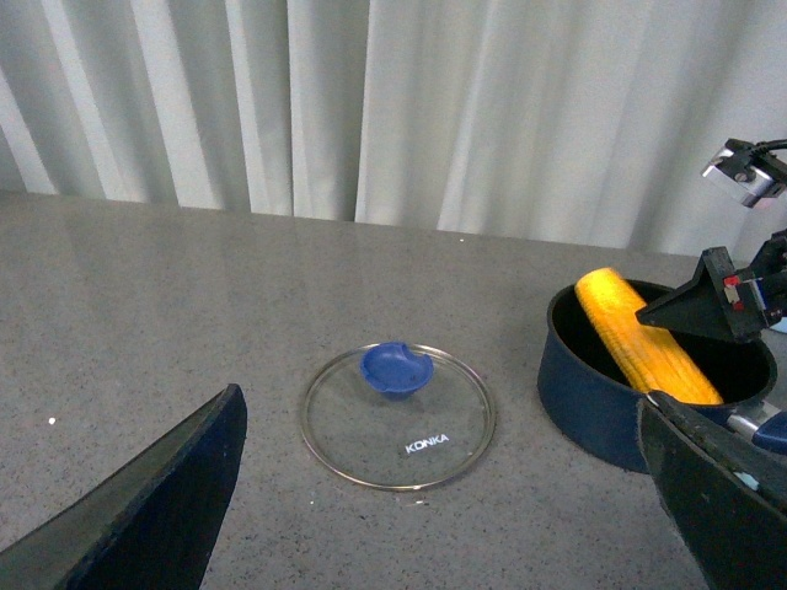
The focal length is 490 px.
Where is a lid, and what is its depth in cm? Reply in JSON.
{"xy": [397, 417], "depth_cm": 42.2}
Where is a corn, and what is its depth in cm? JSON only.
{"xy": [654, 363], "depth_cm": 36.3}
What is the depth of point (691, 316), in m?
0.341
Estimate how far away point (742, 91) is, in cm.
57.9
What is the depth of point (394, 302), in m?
0.582
